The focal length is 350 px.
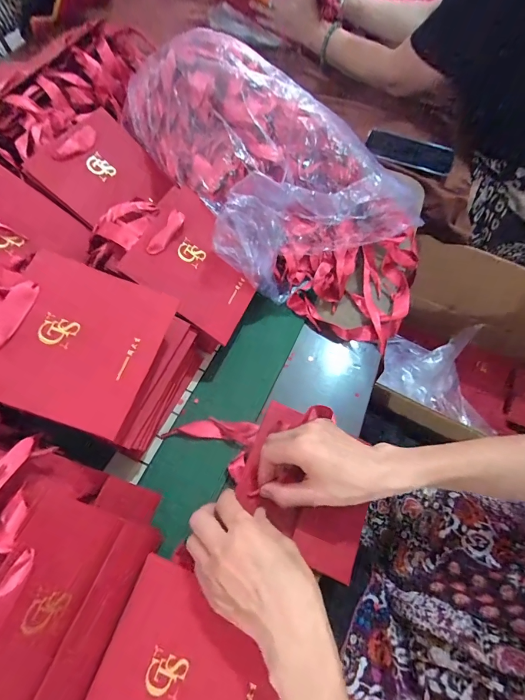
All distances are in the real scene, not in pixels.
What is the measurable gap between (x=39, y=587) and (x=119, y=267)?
0.917 ft

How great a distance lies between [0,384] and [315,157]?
0.412 meters

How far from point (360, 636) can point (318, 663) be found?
16.0 centimetres

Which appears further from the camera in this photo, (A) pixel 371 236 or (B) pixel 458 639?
(A) pixel 371 236

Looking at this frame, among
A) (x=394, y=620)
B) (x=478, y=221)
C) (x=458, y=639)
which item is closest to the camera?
(x=458, y=639)

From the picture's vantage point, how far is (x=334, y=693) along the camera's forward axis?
22.8 cm

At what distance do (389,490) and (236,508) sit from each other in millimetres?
137

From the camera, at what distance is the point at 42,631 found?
247 millimetres

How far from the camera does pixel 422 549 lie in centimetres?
42.8

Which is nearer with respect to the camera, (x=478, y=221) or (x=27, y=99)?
(x=27, y=99)

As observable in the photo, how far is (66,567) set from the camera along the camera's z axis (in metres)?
0.266

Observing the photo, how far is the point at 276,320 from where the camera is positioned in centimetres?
46.0

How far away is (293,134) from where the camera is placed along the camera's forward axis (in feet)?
1.458

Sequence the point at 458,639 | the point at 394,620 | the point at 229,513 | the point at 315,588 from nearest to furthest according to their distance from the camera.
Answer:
the point at 315,588 → the point at 229,513 → the point at 458,639 → the point at 394,620

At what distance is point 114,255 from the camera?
36.4cm

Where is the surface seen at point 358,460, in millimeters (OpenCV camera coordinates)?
(87, 100, 315)

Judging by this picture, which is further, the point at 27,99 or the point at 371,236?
the point at 27,99

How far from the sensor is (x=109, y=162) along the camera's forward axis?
0.451m

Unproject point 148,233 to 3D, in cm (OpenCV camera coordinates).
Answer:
(-12.5, -12.8, 38.1)

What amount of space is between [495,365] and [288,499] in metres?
0.707

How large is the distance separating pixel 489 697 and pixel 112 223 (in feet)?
1.851

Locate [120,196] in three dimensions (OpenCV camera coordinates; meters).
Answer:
(-0.187, -0.202, 0.456)

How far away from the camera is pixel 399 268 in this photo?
0.506 meters
